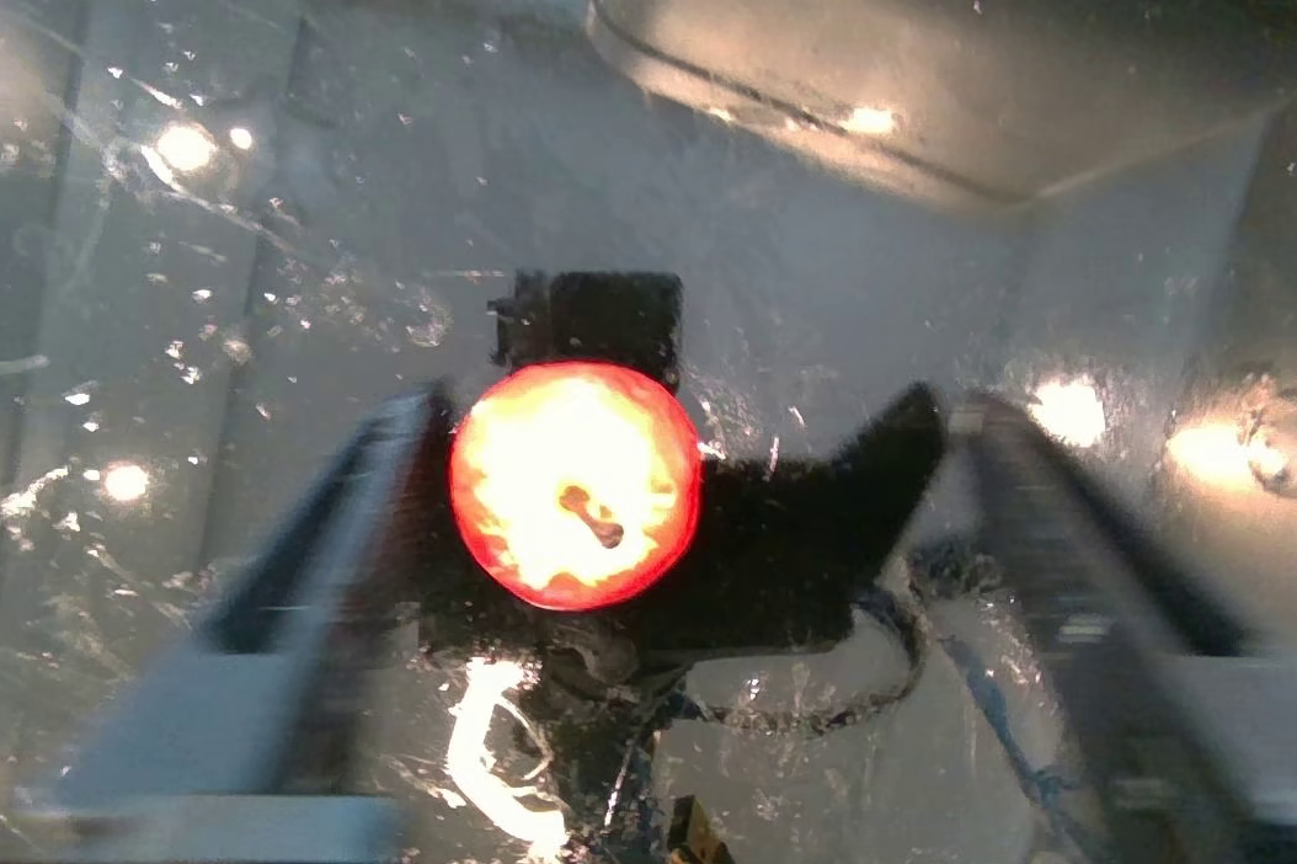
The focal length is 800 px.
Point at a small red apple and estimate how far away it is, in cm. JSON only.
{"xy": [574, 451], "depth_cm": 10.2}
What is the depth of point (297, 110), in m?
0.121
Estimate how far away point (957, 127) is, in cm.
12.8
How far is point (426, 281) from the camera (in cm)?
12.5
